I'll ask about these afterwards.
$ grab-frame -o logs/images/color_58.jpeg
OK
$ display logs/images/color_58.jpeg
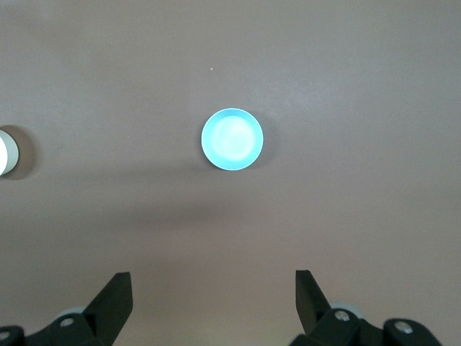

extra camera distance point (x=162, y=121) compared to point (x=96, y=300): 47 centimeters
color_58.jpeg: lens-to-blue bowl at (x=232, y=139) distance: 58 centimeters
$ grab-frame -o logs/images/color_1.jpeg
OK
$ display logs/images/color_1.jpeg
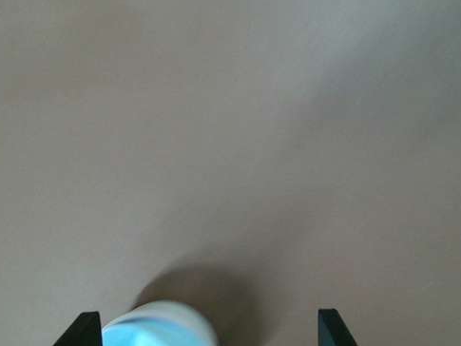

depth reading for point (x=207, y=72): 32 centimeters
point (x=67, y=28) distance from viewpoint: 33 centimeters
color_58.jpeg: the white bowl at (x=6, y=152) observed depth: 55 centimeters
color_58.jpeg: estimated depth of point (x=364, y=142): 57 centimeters
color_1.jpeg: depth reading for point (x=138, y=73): 33 centimeters
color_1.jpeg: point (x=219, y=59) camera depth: 32 centimeters
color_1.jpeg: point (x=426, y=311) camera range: 32 centimeters
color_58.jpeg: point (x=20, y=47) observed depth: 57 centimeters
